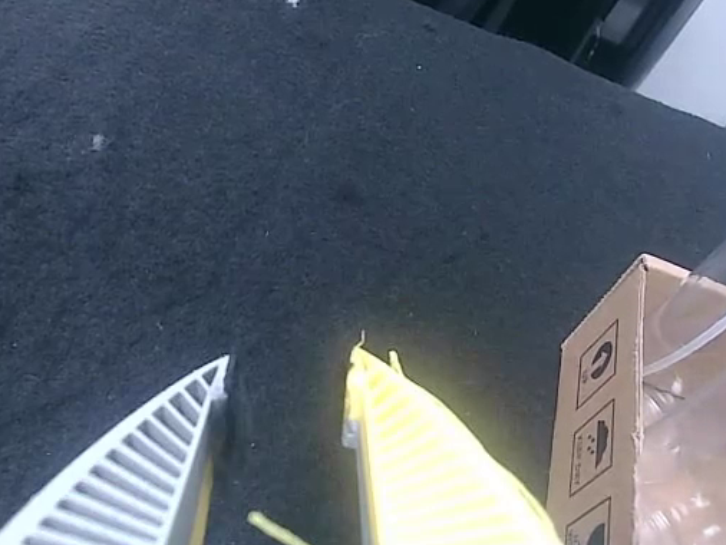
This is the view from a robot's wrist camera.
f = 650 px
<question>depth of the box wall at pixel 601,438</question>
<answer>The depth is 7.7 inches.</answer>
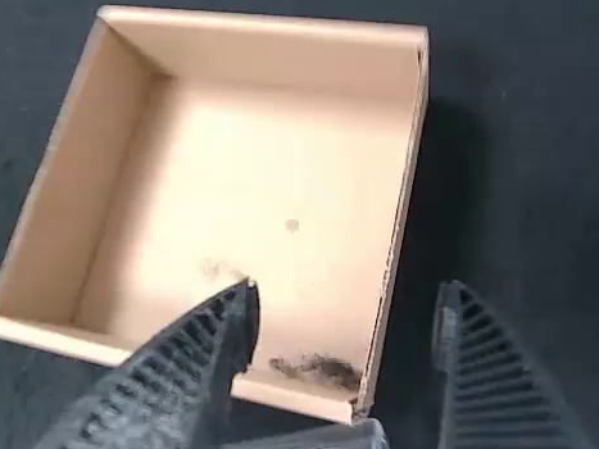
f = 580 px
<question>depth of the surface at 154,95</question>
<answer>The depth is 12.3 inches.</answer>
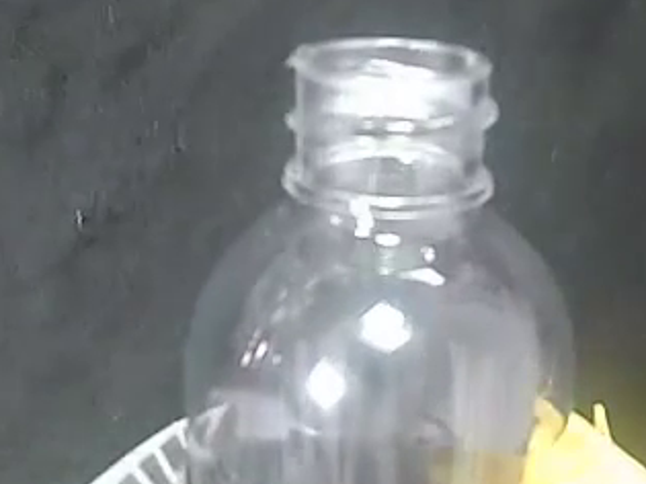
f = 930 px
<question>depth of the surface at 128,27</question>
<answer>The depth is 7.7 inches.</answer>
